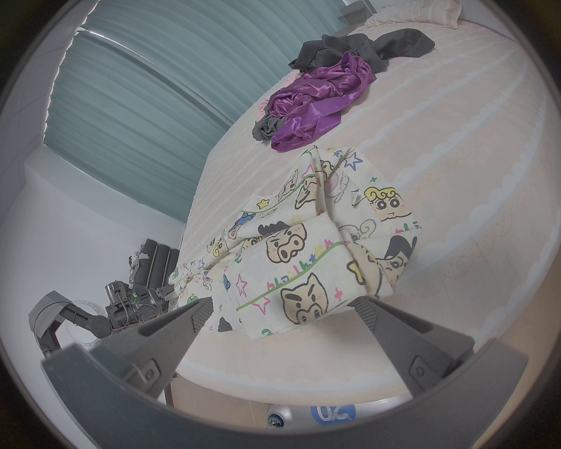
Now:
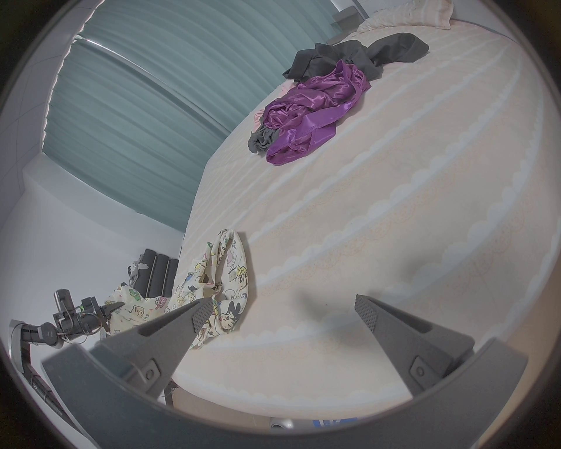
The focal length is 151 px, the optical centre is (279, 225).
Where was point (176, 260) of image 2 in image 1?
[177, 251]
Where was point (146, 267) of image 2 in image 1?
[147, 257]
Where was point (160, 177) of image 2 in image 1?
[162, 168]
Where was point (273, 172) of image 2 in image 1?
[278, 159]
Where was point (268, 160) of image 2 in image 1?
[273, 147]
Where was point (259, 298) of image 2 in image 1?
hidden
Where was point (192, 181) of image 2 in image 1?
[194, 172]
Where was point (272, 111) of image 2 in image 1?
[277, 99]
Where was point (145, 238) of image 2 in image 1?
[146, 228]
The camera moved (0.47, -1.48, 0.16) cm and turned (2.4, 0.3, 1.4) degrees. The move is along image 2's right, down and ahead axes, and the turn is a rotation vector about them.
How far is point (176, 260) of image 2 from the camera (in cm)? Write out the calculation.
In image 1: (177, 251)
Lens distortion: too large to triangulate
Depth by eye ~ 178.1 cm
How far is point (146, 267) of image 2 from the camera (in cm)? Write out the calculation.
In image 1: (147, 257)
Lens distortion: too large to triangulate
Depth by eye ~ 140.5 cm
